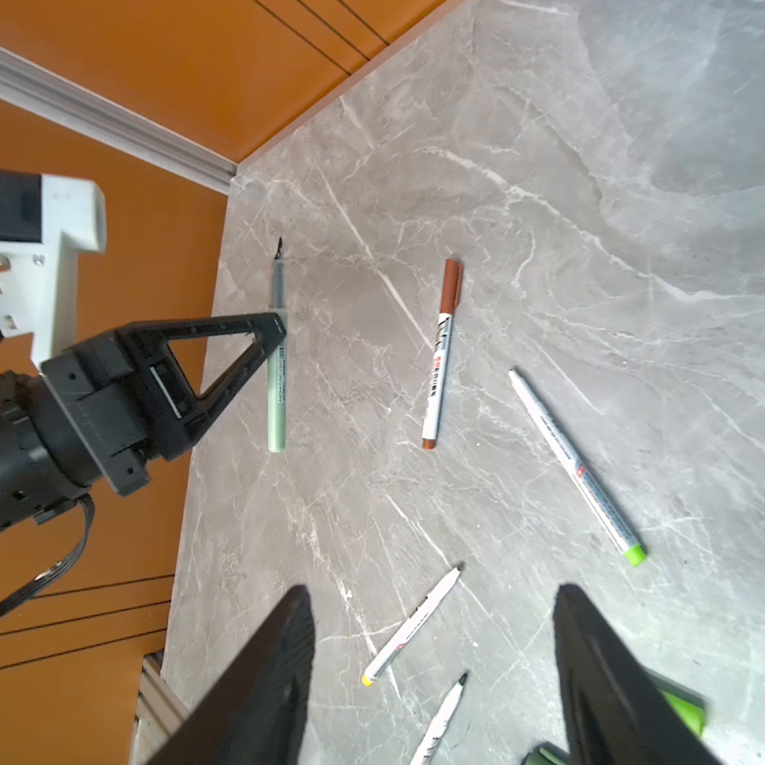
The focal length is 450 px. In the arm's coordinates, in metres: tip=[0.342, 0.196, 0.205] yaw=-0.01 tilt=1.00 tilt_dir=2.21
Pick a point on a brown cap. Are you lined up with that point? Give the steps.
Brown cap: pixel (450, 298)
Going straight down, the gripper lands at: (691, 539)
Offset right in the picture ≈ -0.150 m
Offset up in the picture ≈ 0.156 m
Picture right, in the arm's axes = (cos(yaw), sin(yaw)) = (cos(-0.01), sin(-0.01)) = (1.000, -0.010)
Picture up, in the arm's axes = (-sin(yaw), cos(yaw)) = (0.010, 1.000)
Move = offset right × picture right + offset up × picture up = -0.150 × (1.000, -0.010) + 0.156 × (0.010, 1.000) = (-0.148, 0.158) m
Target = tip + move = (0.342, 0.196) + (-0.148, 0.158) = (0.194, 0.354) m
Distance to move = √((-0.148)² + 0.158²) = 0.216 m
Lined up (within 0.02 m)? 0.216 ≥ 0.02, so no
